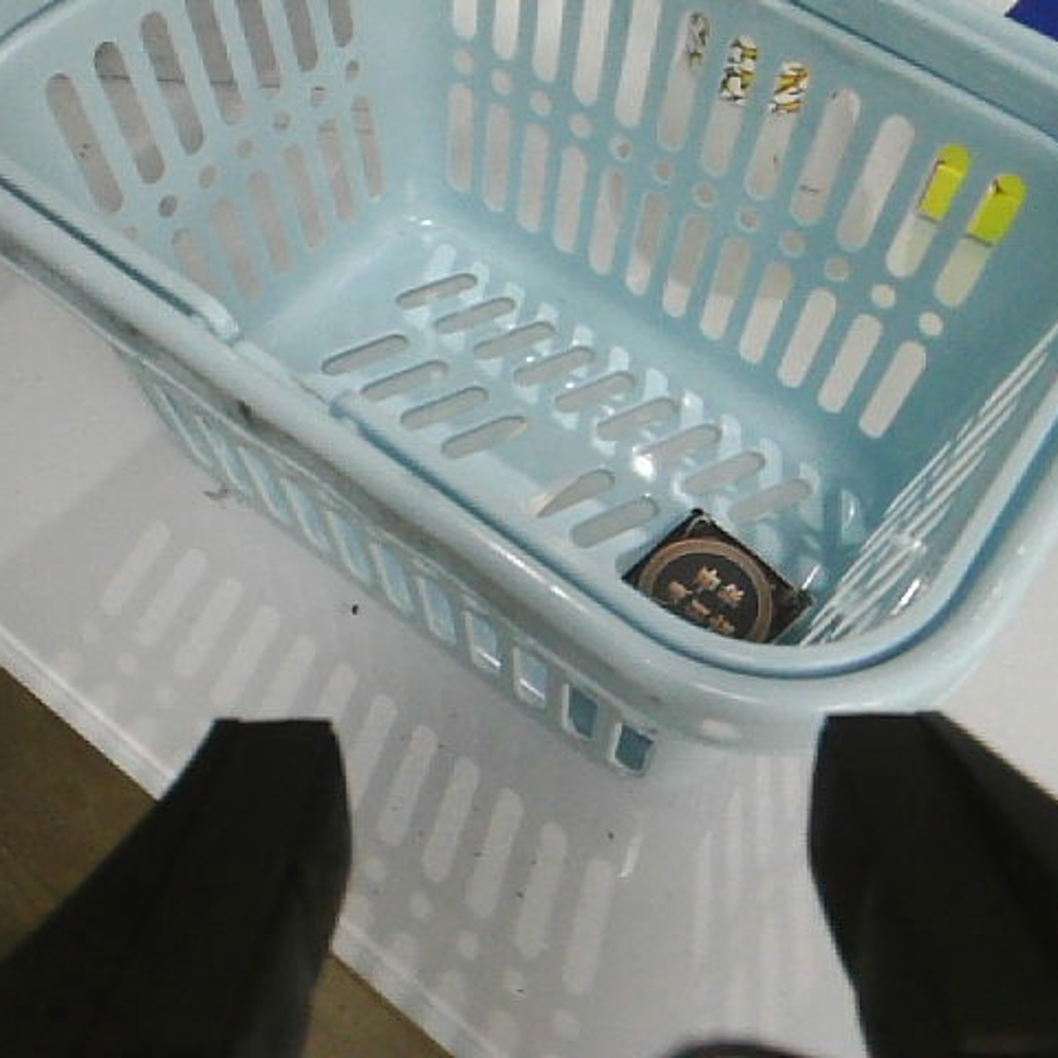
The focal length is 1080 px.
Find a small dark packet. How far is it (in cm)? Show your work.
Position in the image: (717, 587)
Endpoints: (660, 543), (779, 634)
Size in the image = sqrt((779 - 660)**2 + (634 - 543)**2) = 150 px
Physical size ~ 5.3 cm
Depth = focal length * physical size / size in the image = 1080 * 5.3 / 150 = 38.2 cm
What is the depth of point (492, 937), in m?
0.361
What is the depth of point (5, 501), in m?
0.426
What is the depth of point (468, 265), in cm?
49.3
